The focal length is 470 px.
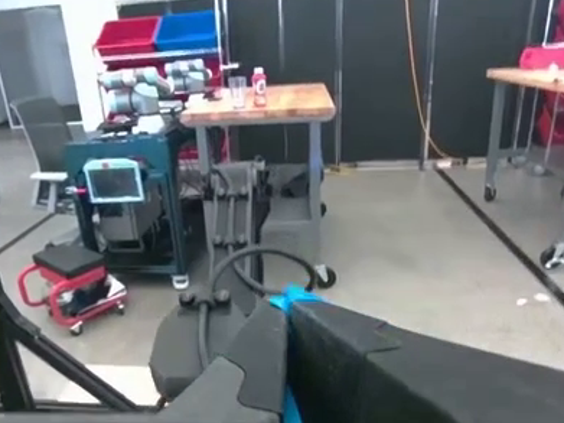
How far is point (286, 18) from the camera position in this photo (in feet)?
14.65

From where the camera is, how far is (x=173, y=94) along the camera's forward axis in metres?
2.89

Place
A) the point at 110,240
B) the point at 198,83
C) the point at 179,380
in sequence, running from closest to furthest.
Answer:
the point at 179,380, the point at 110,240, the point at 198,83

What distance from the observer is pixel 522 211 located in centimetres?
357.1

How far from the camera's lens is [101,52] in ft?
14.17

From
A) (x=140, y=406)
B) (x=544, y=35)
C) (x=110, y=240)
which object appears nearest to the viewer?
(x=140, y=406)

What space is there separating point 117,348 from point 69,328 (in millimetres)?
321

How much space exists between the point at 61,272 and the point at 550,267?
265.9 centimetres

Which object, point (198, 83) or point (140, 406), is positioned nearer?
point (140, 406)

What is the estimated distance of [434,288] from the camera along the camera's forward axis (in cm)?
261.0

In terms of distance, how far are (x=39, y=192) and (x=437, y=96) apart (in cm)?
355.3

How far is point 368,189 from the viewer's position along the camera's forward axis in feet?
13.79

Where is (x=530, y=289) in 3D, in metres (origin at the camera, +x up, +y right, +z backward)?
(-0.415, 1.300, -2.569)

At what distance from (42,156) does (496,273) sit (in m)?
2.77

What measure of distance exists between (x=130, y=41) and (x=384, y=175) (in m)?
2.77

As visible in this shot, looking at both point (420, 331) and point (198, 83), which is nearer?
point (420, 331)

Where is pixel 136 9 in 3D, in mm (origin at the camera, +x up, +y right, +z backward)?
(2074, -1504, -4742)

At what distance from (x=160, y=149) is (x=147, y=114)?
0.742ft

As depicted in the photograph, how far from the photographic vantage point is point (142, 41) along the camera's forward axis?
4437mm

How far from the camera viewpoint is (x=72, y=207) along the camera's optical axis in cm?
281.0

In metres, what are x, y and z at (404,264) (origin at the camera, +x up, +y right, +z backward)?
(-0.324, 0.727, -2.871)

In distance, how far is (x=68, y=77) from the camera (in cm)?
486.3

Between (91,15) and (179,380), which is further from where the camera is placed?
(91,15)
